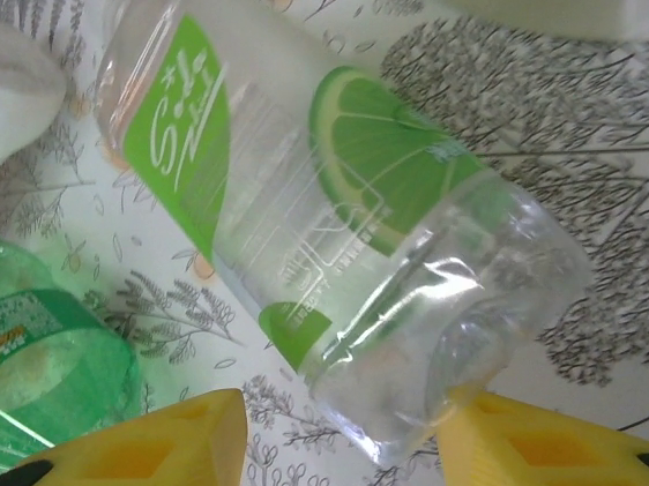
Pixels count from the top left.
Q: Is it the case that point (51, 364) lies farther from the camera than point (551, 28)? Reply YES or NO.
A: YES.
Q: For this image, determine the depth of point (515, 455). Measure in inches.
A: 2.5
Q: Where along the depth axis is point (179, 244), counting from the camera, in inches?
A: 7.2
